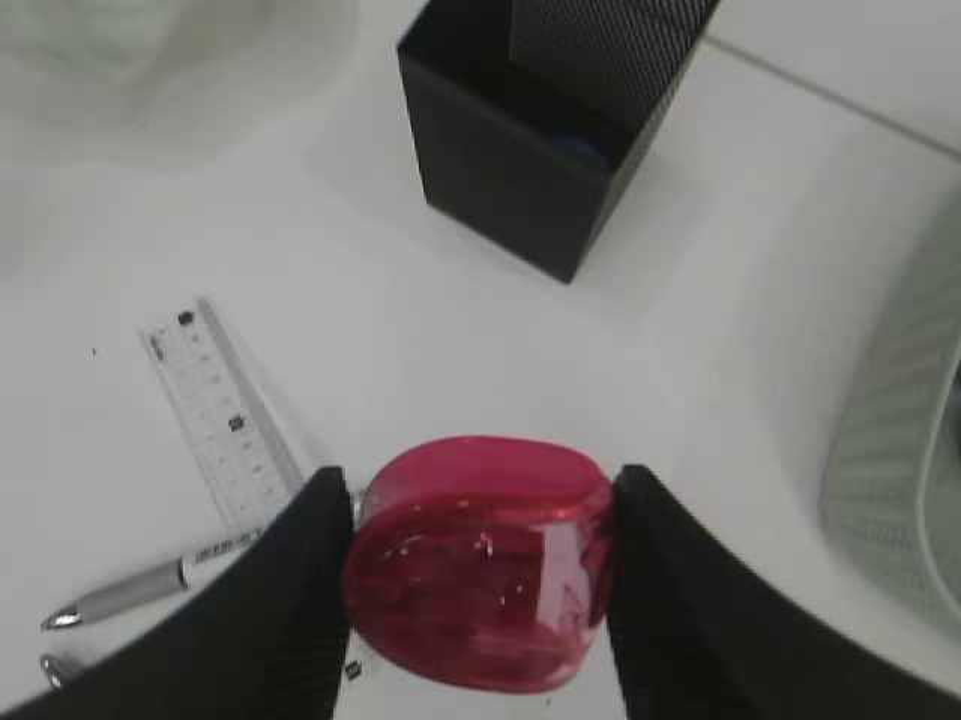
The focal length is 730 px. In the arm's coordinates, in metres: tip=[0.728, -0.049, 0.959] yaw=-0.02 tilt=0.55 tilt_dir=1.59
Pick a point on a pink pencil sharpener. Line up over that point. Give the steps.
Pink pencil sharpener: pixel (482, 558)
Spot straight below the gripper: (476, 485)
Gap right in the image ≈ 0.001 m
Gap up in the image ≈ -0.008 m
Image right, in the arm's axes = (cos(yaw), sin(yaw)) = (cos(-0.02), sin(-0.02)) = (1.000, -0.020)
Image up, in the arm's axes = (-sin(yaw), cos(yaw)) = (0.020, 1.000)
Move = gap right × image right + gap up × image up = 0.001 × (1.000, -0.020) + (-0.008) × (0.020, 1.000) = (0.001, -0.008) m
New position = tip + move = (0.728, -0.049) + (0.001, -0.008) = (0.729, -0.057) m
Distance to move = √(0.001² + (-0.008)²) = 0.008 m
Lined up before moving (within 0.02 m)? 0.008 < 0.02, so yes
